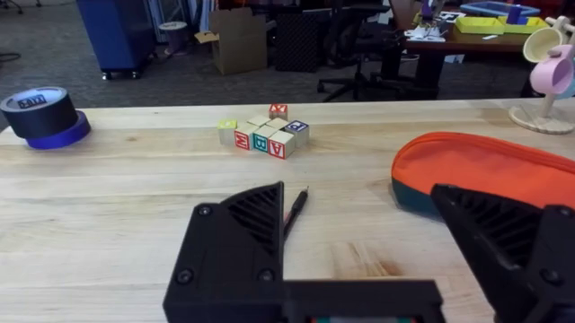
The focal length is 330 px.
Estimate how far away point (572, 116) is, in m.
0.602
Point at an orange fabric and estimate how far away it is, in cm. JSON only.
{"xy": [490, 165], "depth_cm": 36.2}
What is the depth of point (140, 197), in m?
0.440
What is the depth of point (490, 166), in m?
0.362
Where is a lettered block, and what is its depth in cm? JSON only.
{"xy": [282, 139], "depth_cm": 49.6}
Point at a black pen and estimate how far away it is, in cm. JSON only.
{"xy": [302, 197], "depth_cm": 42.1}
